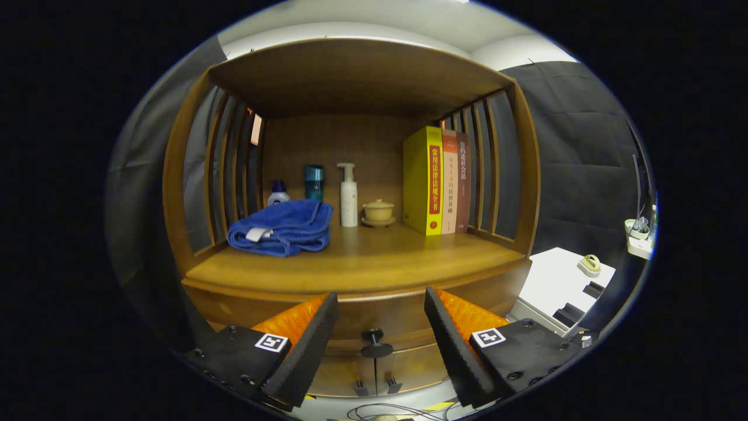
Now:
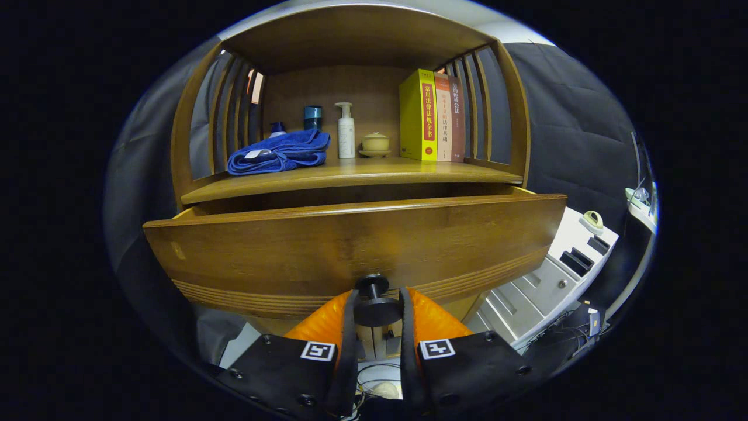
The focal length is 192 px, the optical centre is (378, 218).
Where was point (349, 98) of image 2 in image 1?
[351, 156]
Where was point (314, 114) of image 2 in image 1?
[316, 177]
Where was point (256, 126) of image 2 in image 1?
[255, 177]
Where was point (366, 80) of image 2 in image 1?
[369, 136]
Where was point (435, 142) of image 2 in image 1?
[440, 216]
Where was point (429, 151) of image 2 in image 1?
[433, 225]
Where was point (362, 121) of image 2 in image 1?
[365, 184]
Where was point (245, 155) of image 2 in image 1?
[246, 234]
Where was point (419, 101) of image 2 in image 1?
[425, 167]
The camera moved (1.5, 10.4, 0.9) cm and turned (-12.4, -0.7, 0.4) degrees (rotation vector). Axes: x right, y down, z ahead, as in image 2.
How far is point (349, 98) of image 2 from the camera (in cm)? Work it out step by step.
Match in image 1: (351, 156)
Lens distortion: too large to triangulate
Estimated depth ≈ 48.8 cm
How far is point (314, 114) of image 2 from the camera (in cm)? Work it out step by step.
Match in image 1: (316, 177)
Lens distortion: too large to triangulate
Estimated depth ≈ 45.2 cm
